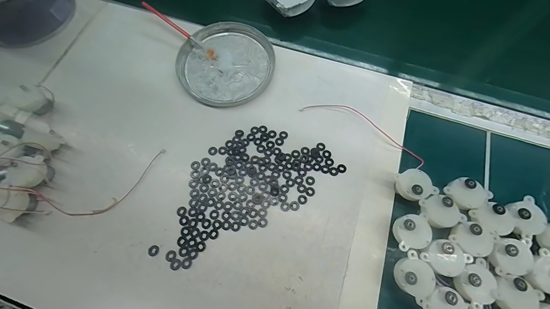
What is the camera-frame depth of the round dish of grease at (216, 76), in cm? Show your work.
Edge pixels: (174, 63), (275, 63)
Physical span parallel to the image plane ≈ 13.8 cm
Span in the image = 275 − 174 = 101 px
Focal length ≈ 240 px
Depth = focal length × physical span ÷ span in the image = 240 × 13.8 ÷ 101 = 32.8 cm
